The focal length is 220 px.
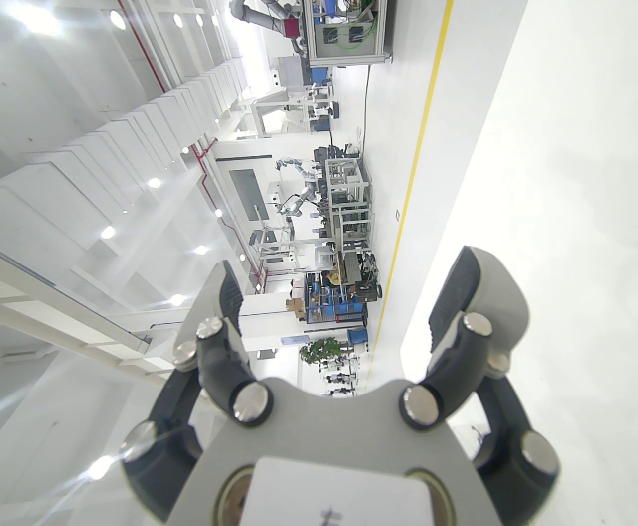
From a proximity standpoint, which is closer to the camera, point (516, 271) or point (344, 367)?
point (516, 271)

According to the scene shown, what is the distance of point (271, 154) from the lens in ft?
19.960

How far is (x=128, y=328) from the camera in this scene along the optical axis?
11.066ft

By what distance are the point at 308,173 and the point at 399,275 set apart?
2.596 meters

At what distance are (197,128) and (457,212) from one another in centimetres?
526.8

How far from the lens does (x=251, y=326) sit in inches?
232.71

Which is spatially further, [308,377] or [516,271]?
[308,377]

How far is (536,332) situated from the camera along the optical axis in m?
0.249

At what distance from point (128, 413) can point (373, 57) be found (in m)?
6.741

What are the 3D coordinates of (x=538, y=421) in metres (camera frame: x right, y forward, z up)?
(0.230, 0.254, -0.202)

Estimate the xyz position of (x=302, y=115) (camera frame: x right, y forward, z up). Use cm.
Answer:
(-103.7, 637.0, 375.0)

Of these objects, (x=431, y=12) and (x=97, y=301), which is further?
(x=97, y=301)

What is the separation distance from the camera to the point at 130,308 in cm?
341.0

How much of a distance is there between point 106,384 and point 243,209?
459.5 centimetres

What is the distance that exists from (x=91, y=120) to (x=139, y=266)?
2183mm

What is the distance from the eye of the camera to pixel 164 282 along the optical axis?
418.2 centimetres

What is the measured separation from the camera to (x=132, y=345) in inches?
125.79

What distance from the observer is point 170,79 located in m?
4.122

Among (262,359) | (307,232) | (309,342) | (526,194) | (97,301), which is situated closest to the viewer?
(526,194)

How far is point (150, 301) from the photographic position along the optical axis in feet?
12.954

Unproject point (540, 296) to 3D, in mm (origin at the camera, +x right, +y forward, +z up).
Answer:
(219, 240, -55)

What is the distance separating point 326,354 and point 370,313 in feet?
6.093

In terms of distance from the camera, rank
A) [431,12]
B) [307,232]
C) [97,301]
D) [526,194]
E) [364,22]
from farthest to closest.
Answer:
[307,232], [97,301], [364,22], [431,12], [526,194]
